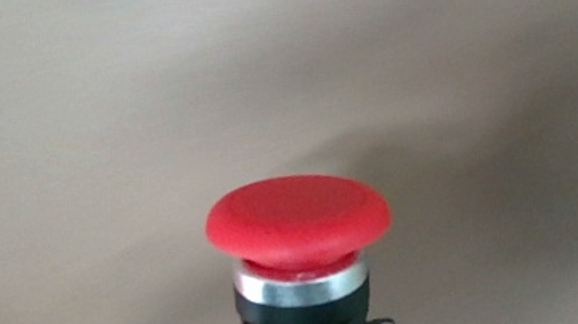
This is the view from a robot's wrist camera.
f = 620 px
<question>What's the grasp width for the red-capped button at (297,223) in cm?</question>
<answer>My estimate is 4 cm.</answer>
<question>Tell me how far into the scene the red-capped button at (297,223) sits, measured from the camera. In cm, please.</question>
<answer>Looks like 13 cm.</answer>
